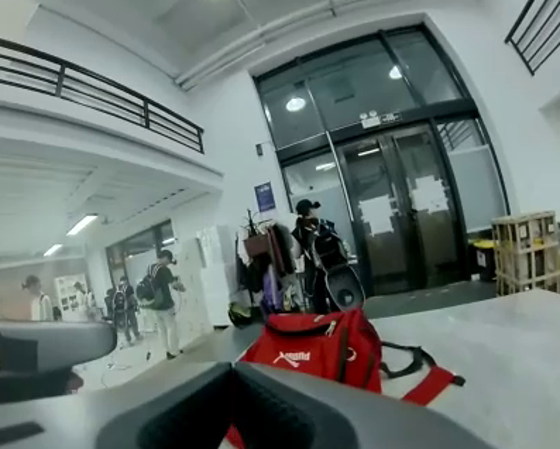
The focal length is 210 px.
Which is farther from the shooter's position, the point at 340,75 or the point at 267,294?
the point at 340,75

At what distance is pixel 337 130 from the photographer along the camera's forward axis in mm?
3468

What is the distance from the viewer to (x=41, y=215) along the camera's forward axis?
2.382 metres

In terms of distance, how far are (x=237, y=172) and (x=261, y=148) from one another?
0.571m

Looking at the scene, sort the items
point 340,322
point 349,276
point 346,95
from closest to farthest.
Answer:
point 340,322, point 349,276, point 346,95

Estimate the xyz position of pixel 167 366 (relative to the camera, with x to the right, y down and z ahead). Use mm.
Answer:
(-1361, 1768, 2041)

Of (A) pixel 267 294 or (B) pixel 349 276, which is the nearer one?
(B) pixel 349 276

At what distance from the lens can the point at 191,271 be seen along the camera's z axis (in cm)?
335.2

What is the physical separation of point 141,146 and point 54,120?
101.2cm

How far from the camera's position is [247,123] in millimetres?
3651

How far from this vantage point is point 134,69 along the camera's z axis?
271.8cm

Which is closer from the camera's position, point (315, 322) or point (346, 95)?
point (315, 322)

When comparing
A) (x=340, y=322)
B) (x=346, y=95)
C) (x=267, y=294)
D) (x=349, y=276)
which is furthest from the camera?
(x=346, y=95)

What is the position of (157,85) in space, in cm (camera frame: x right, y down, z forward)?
(-203.2, -258.9, 315.3)

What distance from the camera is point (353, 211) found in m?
3.401

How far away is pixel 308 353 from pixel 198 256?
323.9 centimetres

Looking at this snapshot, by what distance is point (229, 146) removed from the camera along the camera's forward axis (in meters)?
3.720

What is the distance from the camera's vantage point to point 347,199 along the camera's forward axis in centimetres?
339.9

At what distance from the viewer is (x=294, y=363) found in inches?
16.81

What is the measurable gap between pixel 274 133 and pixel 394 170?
2089 millimetres

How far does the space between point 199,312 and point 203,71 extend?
14.906ft

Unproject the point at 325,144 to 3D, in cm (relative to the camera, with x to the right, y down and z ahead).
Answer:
(75.4, -130.1, 352.1)

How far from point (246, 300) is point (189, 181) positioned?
209.2 centimetres
